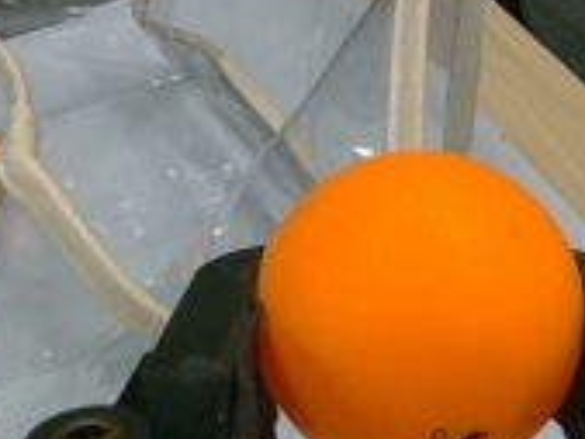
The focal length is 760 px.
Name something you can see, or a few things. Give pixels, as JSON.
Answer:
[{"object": "orange ball", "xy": [417, 312]}]

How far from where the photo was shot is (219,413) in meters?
0.070

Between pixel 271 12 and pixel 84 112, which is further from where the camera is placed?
pixel 271 12

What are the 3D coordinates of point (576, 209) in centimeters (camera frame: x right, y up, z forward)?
(16.6, 0.6, 42.9)

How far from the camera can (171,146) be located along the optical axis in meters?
0.414

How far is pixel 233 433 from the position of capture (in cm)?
7.2

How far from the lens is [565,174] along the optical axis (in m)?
0.444

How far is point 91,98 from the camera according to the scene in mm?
430

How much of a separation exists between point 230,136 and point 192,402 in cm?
35.7

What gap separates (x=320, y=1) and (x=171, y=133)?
0.474ft

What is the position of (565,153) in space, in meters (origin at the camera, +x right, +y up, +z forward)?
(0.169, 0.040, 0.454)

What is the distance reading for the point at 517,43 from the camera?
0.512 m

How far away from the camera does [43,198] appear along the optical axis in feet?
0.527

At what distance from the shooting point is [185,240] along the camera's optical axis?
0.380 m

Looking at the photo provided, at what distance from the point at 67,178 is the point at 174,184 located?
0.179 feet

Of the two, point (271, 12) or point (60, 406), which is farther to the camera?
point (271, 12)

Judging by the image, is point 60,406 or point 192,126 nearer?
point 60,406

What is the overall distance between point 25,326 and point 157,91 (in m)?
0.157
